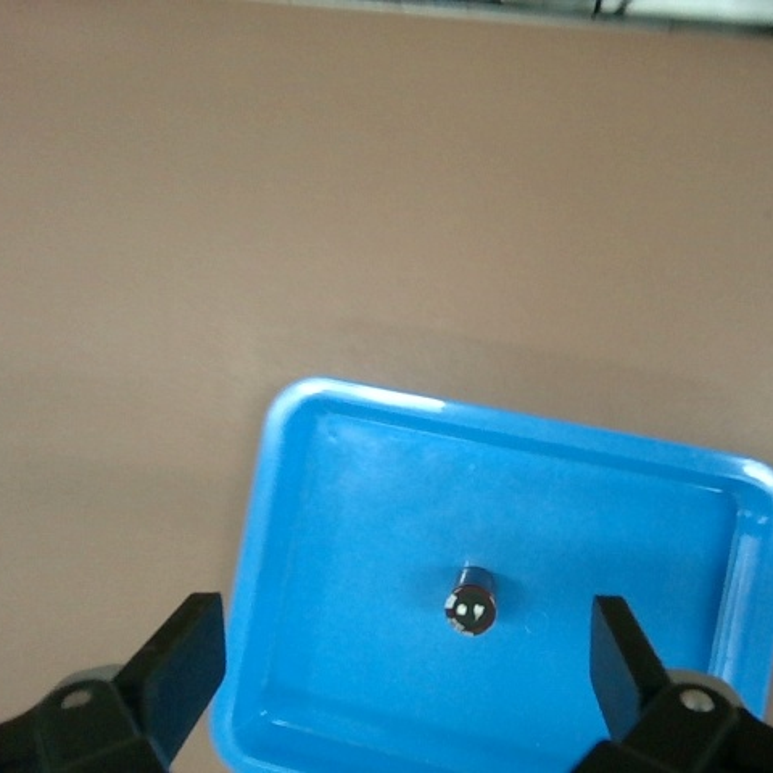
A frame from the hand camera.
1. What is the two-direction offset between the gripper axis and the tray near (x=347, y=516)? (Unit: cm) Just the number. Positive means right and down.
[-5.8, 4.4]
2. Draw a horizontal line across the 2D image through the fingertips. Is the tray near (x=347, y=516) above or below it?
above
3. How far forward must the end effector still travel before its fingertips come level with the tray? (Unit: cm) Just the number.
25.7
